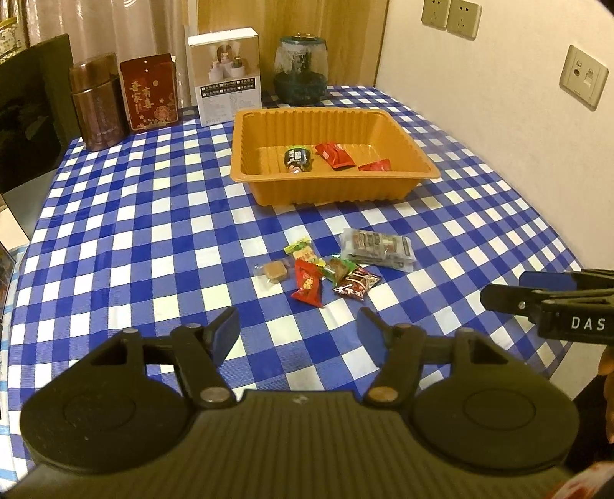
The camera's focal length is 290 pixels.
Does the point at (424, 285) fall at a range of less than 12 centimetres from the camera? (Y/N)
N
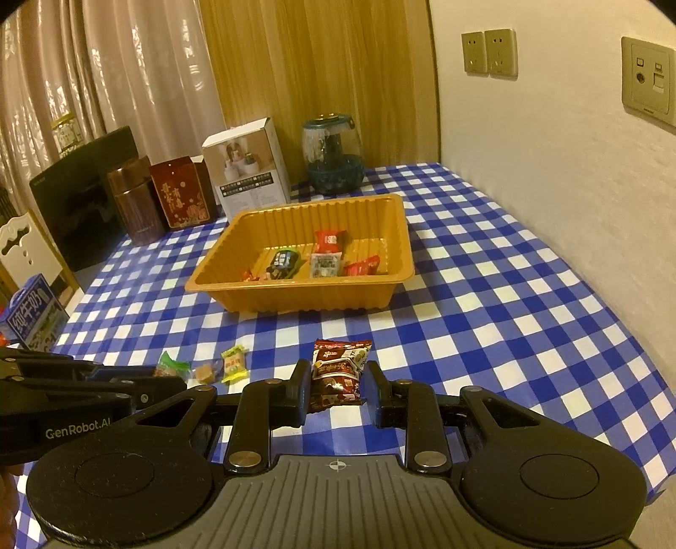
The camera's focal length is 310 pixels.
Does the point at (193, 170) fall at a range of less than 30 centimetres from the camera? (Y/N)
N
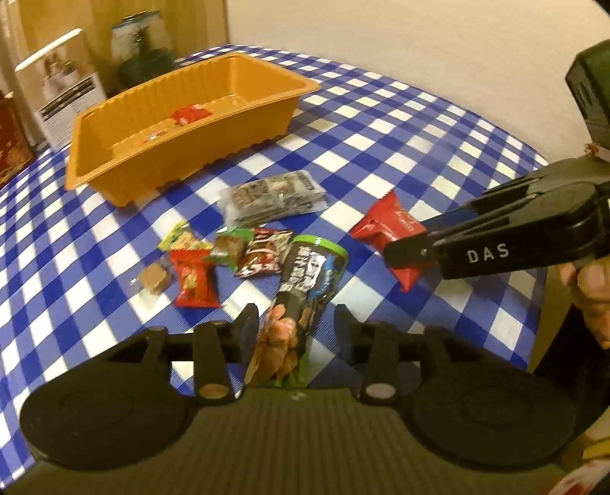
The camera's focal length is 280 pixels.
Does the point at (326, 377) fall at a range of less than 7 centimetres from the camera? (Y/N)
N
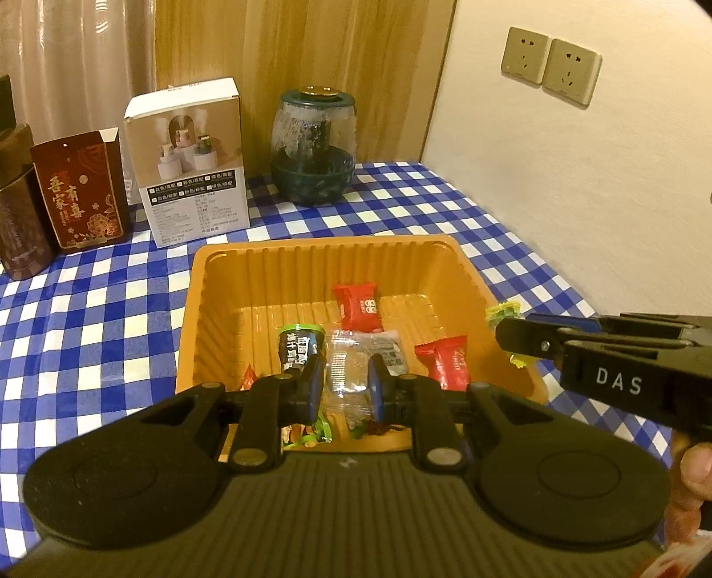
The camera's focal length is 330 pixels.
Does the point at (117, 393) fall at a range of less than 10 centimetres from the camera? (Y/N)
N
